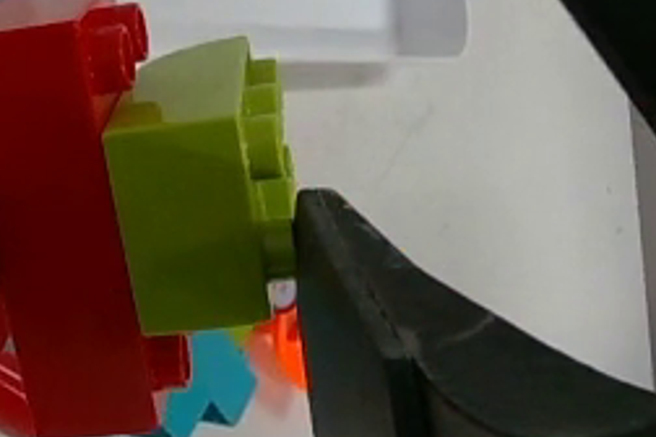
Question: Interpolating halfway from the red lego at pixel (45, 61) toward the yellow-green lego at pixel (196, 139), is the new point to the right or left of where you started?
Answer: right

Question: If a scanner bar swept this photo starting at its right side, which would it pass over sooner, the yellow-green lego at pixel (196, 139) or the red lego at pixel (45, 61)?
Answer: the yellow-green lego

Question: In top-left-origin pixel coordinates, would checking whether the y of the yellow-green lego at pixel (196, 139) exceeds the y of the red lego at pixel (45, 61) return true?
Answer: yes

Question: If the photo were flipped upside down, which of the red lego at pixel (45, 61) or the yellow-green lego at pixel (196, 139) would end up nearer the top edge?
Answer: the yellow-green lego

